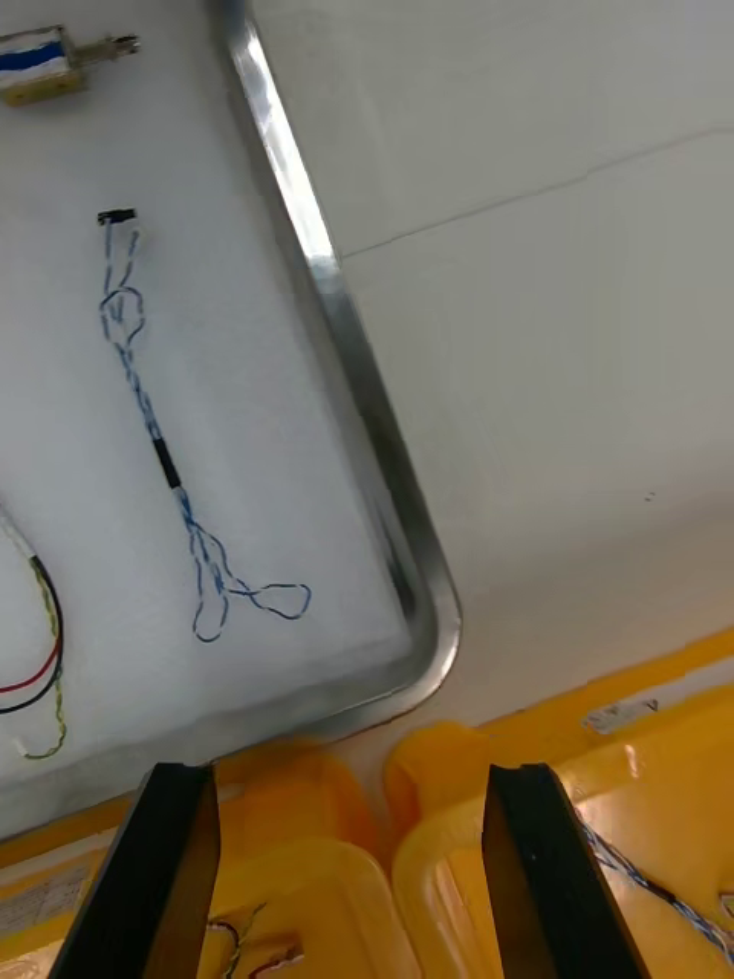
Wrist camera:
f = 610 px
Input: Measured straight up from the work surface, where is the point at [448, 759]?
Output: It's 2 cm up.
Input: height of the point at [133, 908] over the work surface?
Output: It's 18 cm up.
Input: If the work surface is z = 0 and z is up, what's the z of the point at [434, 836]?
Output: It's 7 cm up.
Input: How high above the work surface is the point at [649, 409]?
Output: It's 0 cm up.
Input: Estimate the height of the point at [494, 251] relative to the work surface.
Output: It's 0 cm up.
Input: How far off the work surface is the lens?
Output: The camera is at 25 cm.
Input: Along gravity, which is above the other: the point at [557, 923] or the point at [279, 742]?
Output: It's the point at [557, 923].
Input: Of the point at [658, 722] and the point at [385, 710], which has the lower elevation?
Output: It's the point at [385, 710].
